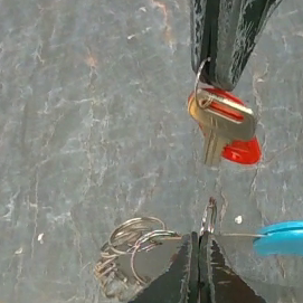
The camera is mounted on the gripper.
From the viewpoint of this photo, the red key at (224,124) is 5.8 in away.
From the lens, the spot at (282,156) is about 15.8 in away.
Taking depth into account, the red key at (224,124) and the spot at (71,151) are 14.5 in apart.
The distance between the camera and the spot at (4,159) comes out to 20.7 in.
Weighing the spot at (15,8) against the spot at (98,267) for camera distance, the nearer is the spot at (98,267).
